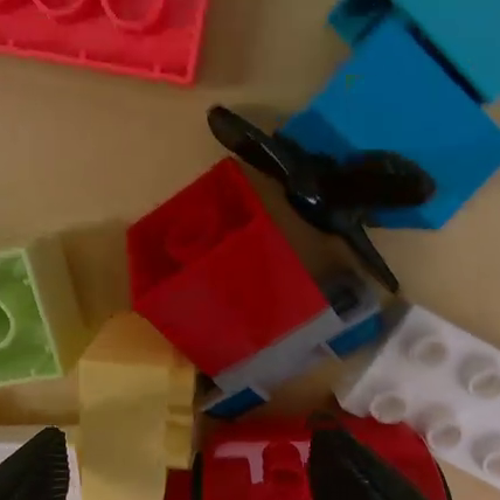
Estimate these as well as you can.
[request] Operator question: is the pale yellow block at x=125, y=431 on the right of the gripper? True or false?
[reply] false
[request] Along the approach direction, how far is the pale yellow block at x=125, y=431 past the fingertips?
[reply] about 10 mm
